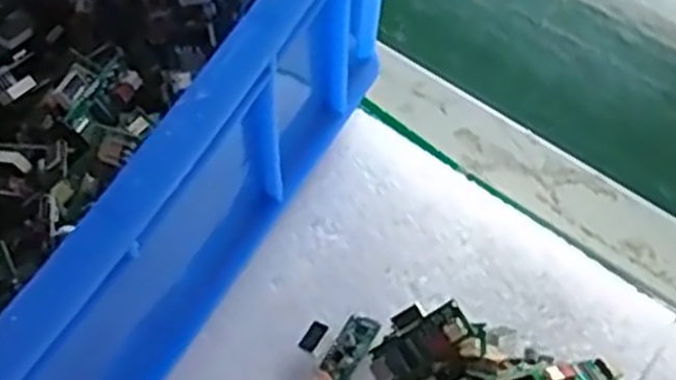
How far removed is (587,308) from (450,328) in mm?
64

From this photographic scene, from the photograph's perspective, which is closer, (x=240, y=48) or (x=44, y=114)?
(x=240, y=48)

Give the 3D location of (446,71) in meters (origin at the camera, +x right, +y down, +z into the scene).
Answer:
(0.057, -0.062, 0.431)

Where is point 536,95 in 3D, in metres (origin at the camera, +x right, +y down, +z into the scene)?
(0.100, -0.048, 0.422)

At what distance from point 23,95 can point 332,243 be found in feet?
0.437

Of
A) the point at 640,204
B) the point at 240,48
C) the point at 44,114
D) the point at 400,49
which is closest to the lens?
the point at 240,48

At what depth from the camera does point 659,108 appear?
0.416m

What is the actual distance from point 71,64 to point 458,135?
190 mm

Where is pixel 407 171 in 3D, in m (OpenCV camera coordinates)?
(0.030, -0.008, 0.357)

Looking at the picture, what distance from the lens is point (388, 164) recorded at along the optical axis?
1.175 ft

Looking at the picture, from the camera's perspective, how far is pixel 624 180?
15.75 inches

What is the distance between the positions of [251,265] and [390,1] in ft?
0.607

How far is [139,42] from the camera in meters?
0.320

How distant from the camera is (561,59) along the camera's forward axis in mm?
435

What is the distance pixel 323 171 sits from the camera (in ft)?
1.159

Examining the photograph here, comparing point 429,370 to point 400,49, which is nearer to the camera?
point 429,370

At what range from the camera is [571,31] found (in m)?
0.448

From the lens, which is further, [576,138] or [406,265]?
[576,138]

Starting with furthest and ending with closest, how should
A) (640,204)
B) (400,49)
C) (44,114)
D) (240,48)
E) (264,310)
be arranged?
1. (400,49)
2. (640,204)
3. (264,310)
4. (44,114)
5. (240,48)

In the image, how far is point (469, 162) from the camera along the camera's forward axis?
0.395m

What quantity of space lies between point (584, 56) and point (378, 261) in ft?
0.592

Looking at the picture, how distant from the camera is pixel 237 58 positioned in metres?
0.232

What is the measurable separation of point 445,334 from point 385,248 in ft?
0.174
